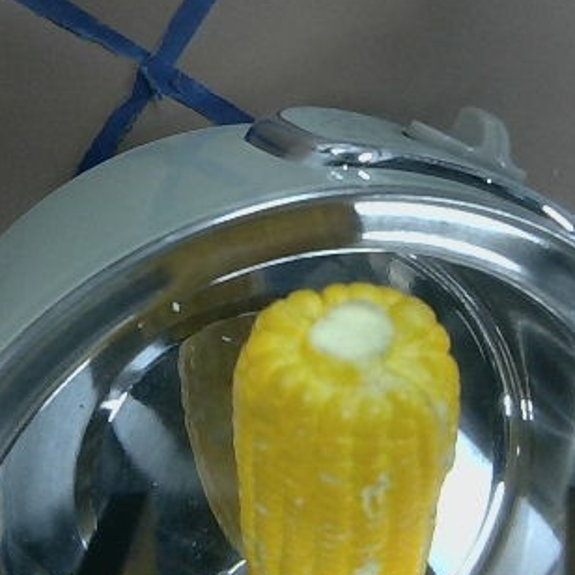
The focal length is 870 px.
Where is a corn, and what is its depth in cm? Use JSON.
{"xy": [346, 381], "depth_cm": 23.2}
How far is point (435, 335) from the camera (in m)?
0.24
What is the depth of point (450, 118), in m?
0.35
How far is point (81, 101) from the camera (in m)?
0.31
